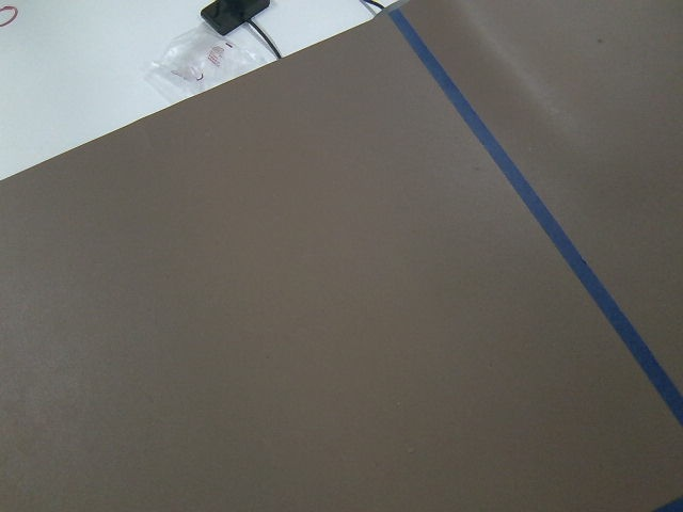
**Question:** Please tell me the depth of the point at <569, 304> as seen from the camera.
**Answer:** 30.3 centimetres.

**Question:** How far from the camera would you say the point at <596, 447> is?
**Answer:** 26.9 centimetres.

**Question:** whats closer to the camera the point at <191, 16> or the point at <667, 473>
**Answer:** The point at <667, 473>.

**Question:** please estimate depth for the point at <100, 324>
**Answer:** 34.3 centimetres.

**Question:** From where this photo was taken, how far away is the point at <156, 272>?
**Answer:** 35.4 centimetres.

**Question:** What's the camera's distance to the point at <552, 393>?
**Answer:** 28.4 centimetres.

